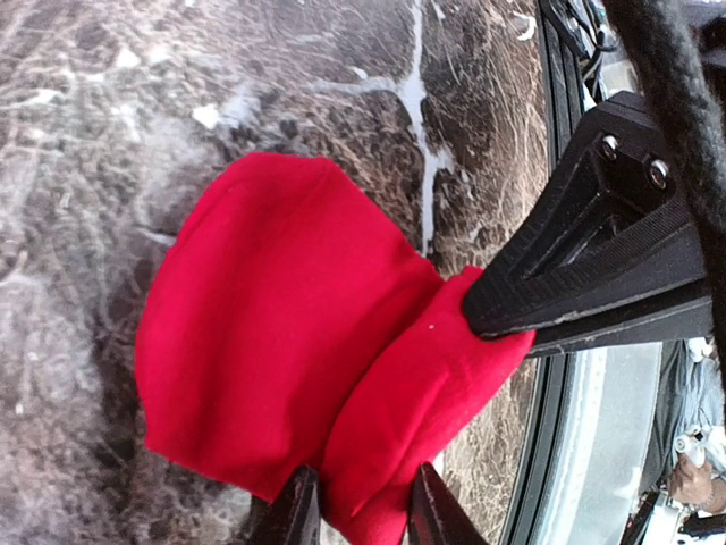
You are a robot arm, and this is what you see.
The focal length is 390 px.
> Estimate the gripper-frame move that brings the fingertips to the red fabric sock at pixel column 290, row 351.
left by 1.7 centimeters, up by 3.2 centimeters, forward by 1.2 centimeters
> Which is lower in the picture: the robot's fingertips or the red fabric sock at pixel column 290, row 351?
the robot's fingertips
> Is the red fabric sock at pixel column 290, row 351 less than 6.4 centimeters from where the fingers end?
yes
